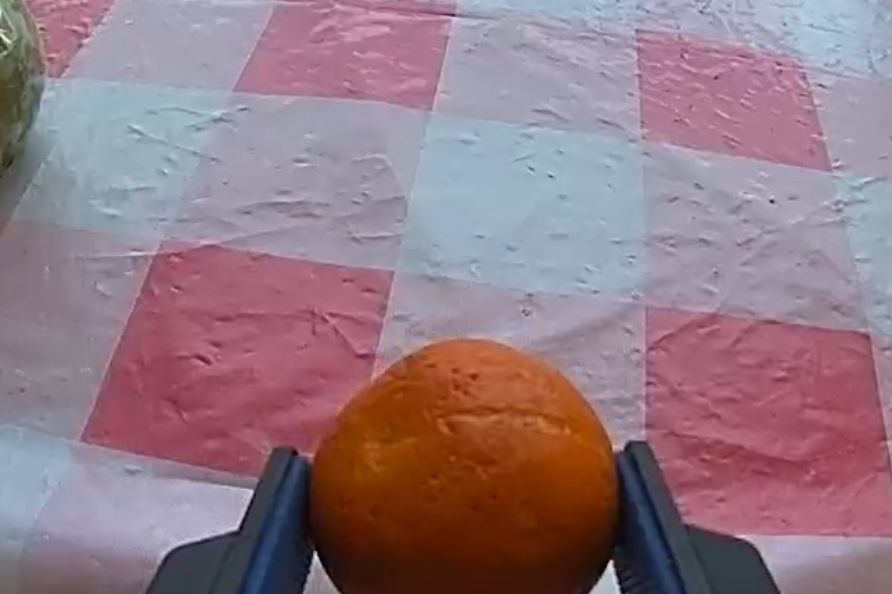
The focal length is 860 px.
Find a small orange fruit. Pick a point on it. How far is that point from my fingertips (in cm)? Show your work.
Where the fingertips would meet: pixel (471, 496), depth ≈ 12.9 cm
Small orange fruit: pixel (464, 477), depth ≈ 10.0 cm
Forward = object depth - fingertip depth = 10.0 - 12.9 = -2.9 cm
Right of the fingertips ≈ -0.1 cm
Down from the fingertips ≈ -1.1 cm
Total distance = √(forward² + right² + down²) = √((-2.9)² + (-0.1)² + (-1.1)²) = 3.1 cm
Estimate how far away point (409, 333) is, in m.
0.181
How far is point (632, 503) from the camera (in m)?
0.101
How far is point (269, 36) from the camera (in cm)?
24.8
